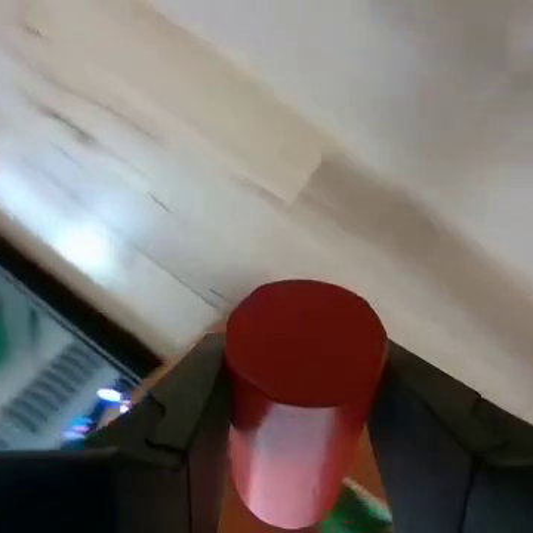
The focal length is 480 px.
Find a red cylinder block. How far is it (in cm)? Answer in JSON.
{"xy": [307, 339], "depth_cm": 8.5}
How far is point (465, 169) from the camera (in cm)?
14.8
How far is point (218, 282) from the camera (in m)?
0.250
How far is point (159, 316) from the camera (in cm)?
30.5
